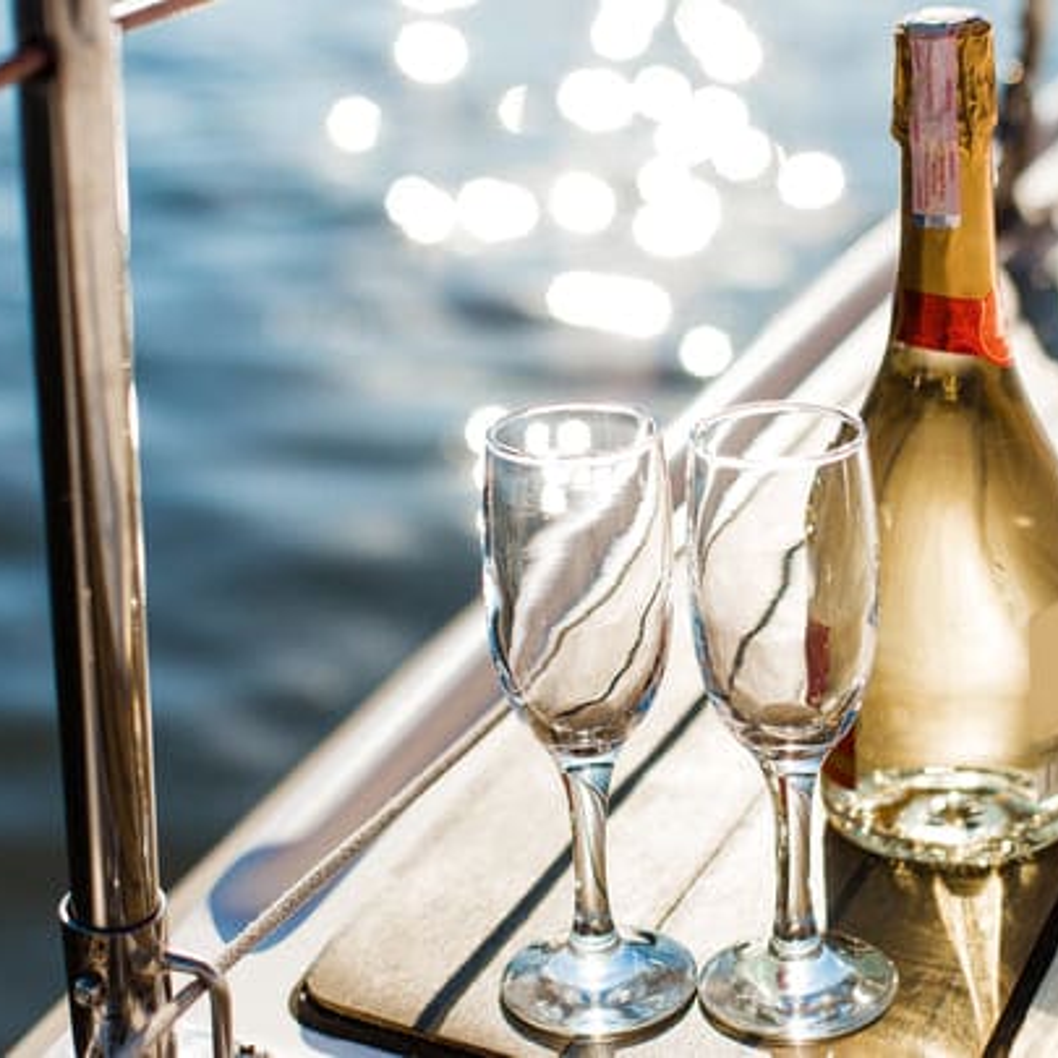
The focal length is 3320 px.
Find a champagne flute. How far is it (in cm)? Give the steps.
Pixel: (583, 677)
Edges: (568, 406), (599, 1038)
Size in pixels = √((599 - 568)² + (1038 - 406)²) = 633 px
Actual size ≈ 19.4 cm
Distance from the camera = focal length × actual size / size in pixels = 3320 × 19.4 / 633 = 101.8 cm
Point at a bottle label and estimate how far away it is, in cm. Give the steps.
Pixel: (933, 131)
Edges: (933, 37), (936, 225)
Size in pixels = √((936 - 933)² + (225 - 37)²) = 188 px
Actual size ≈ 6.2 cm
Distance from the camera = focal length × actual size / size in pixels = 3320 × 6.2 / 188 = 109.5 cm
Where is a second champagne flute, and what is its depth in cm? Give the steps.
Pixel: (785, 680)
Edges: (774, 403), (795, 1041)
Size in pixels = √((795 - 774)² + (1041 - 403)²) = 638 px
Actual size ≈ 19.5 cm
Distance from the camera = focal length × actual size / size in pixels = 3320 × 19.5 / 638 = 101.5 cm
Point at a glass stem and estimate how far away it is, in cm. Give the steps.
Pixel: (589, 852)
Edges: (586, 761), (591, 949)
Size in pixels = √((591 - 586)² + (949 - 761)²) = 188 px
Actual size ≈ 6.0 cm
Distance from the camera = focal length × actual size / size in pixels = 3320 × 6.0 / 188 = 106.0 cm
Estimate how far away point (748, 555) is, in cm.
100.4
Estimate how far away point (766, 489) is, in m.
1.00
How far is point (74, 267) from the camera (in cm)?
89.3
